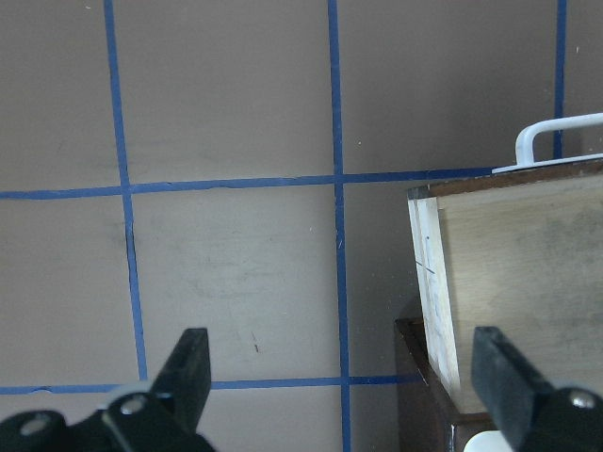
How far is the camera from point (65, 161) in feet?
1.593

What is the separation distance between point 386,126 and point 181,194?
237 millimetres

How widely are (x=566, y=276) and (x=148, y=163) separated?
424mm

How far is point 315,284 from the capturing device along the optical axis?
49.8cm

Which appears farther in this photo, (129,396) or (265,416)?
(265,416)

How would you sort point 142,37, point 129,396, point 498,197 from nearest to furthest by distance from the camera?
1. point 129,396
2. point 498,197
3. point 142,37

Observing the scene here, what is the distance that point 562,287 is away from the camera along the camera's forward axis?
1.211ft

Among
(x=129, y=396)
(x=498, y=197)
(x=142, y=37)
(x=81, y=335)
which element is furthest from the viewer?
(x=81, y=335)

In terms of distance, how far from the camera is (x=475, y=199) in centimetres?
36.5

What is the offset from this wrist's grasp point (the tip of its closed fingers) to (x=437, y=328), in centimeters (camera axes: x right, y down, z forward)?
(9.0, 4.3, 18.8)

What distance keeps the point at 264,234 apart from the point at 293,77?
17.3 centimetres

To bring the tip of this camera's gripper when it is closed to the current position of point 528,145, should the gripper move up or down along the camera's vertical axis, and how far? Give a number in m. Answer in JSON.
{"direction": "up", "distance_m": 0.099}

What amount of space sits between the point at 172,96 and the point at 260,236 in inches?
7.04

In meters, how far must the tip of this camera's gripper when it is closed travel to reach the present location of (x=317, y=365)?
0.371

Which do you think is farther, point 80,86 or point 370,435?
point 370,435

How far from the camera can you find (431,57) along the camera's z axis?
0.466 metres

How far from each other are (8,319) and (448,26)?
1.939 ft

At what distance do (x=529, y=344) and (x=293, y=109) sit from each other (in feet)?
1.051

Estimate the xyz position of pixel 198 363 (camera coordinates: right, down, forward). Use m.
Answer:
(-0.033, 0.041, 0.131)

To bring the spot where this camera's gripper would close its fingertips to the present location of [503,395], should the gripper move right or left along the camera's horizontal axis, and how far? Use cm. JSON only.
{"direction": "right", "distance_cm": 4.1}

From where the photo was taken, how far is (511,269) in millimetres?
369

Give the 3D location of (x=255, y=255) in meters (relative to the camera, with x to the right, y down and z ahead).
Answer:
(-0.060, 0.034, 0.495)

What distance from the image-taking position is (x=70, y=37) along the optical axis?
0.469 m

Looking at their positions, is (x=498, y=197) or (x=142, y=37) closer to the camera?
(x=498, y=197)

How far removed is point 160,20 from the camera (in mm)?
465

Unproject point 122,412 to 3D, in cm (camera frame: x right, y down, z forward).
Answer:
(-4.0, 4.1, 9.5)

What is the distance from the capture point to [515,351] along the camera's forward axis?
4.83 inches
